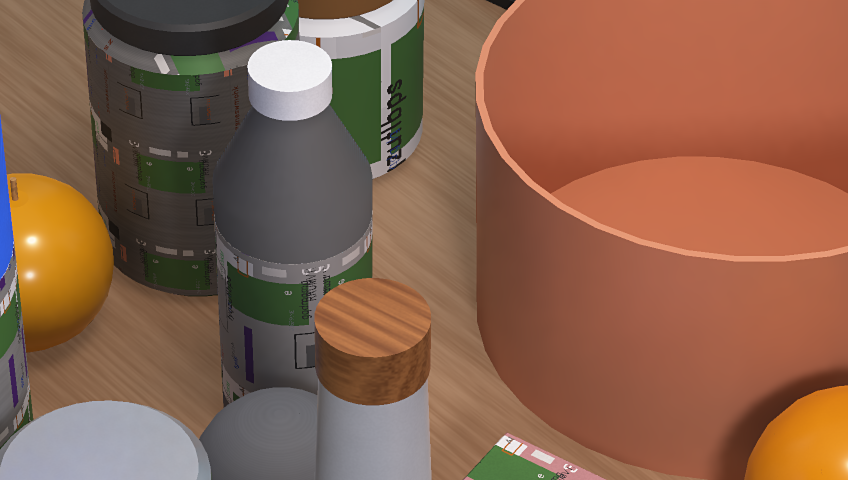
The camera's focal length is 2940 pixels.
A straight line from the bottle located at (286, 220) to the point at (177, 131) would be 0.10 m long.
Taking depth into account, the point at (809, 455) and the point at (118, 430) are 0.24 m apart.
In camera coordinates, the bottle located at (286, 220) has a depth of 1.06 m.
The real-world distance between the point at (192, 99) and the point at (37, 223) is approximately 0.08 m.
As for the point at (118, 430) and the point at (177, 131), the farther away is the point at (177, 131).
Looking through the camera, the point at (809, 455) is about 1.04 m away.
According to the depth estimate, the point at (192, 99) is 1.13 m from the camera.
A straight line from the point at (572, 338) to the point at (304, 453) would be 0.12 m long.
